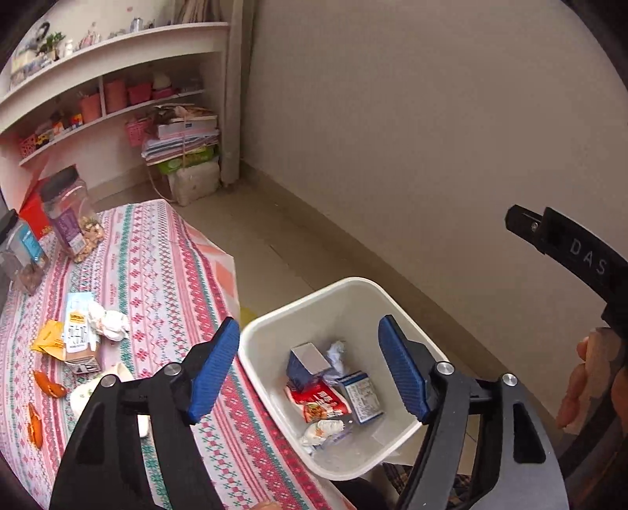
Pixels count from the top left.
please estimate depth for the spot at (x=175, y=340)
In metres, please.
0.253
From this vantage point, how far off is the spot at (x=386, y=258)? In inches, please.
25.2
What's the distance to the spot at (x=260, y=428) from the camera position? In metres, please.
0.196
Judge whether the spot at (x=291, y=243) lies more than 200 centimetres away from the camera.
no
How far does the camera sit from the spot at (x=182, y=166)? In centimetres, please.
79.8
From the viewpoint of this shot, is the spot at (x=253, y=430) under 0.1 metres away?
no
